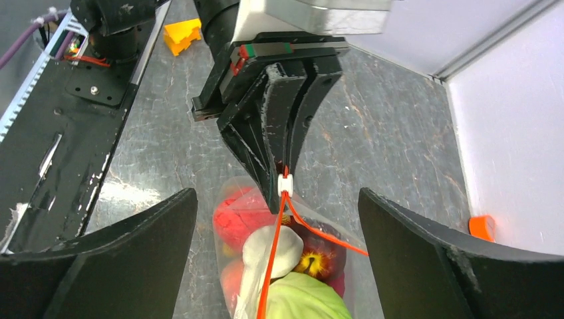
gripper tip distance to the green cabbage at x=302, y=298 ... 15.9 cm.
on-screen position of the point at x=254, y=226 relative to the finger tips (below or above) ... Below.
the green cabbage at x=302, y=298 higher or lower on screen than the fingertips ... Lower.
